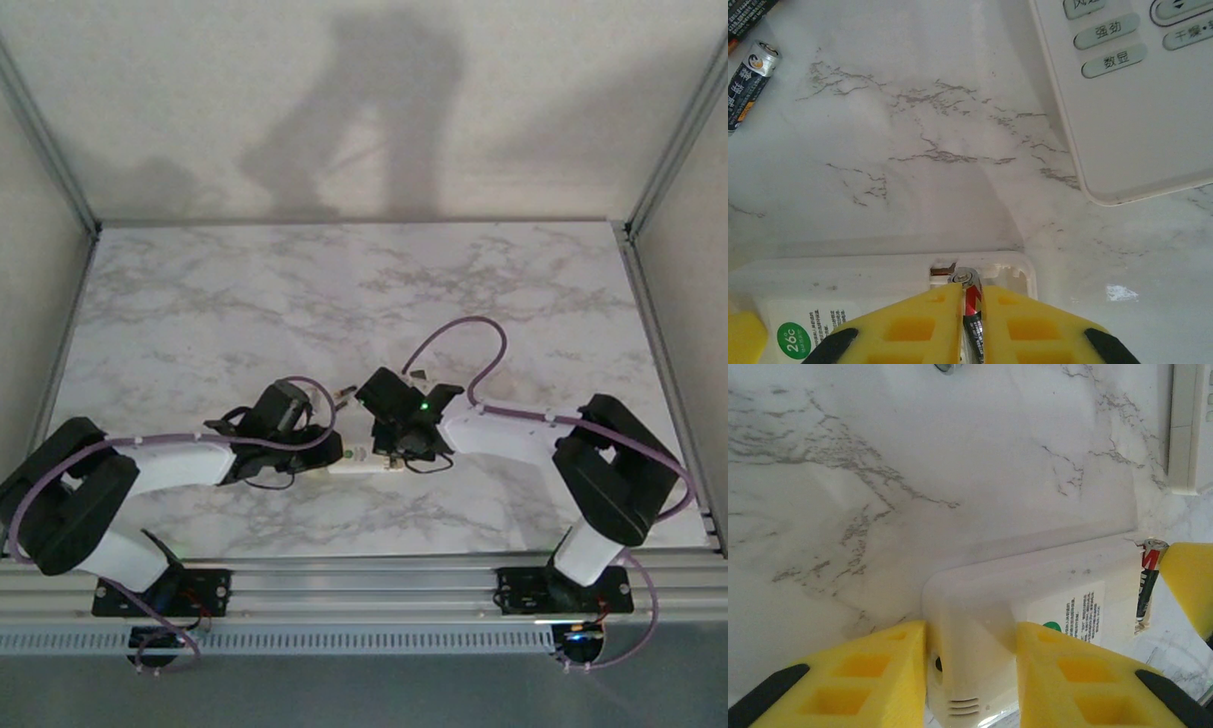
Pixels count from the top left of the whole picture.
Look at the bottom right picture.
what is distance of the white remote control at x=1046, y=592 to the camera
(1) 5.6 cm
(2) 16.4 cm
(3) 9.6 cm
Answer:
3
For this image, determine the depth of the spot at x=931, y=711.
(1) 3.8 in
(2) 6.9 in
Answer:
1
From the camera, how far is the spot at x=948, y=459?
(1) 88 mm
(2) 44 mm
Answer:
1
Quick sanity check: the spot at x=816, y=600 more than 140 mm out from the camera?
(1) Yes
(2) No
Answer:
2
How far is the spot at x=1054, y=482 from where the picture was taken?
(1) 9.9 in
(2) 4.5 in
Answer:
2
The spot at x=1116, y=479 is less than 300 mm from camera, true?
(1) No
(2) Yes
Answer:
2
